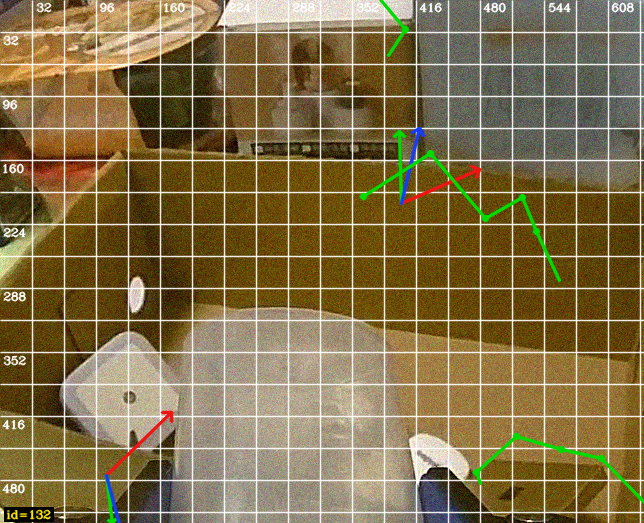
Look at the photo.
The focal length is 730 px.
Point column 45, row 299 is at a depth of 15.7 inches.
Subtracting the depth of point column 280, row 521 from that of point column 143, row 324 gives 15.4 inches.
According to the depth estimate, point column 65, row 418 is 16.6 inches from the camera.
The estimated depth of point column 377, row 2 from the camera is 18.8 inches.
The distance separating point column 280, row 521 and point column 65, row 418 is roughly 13.4 inches.
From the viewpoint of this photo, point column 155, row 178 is 18.4 inches away.
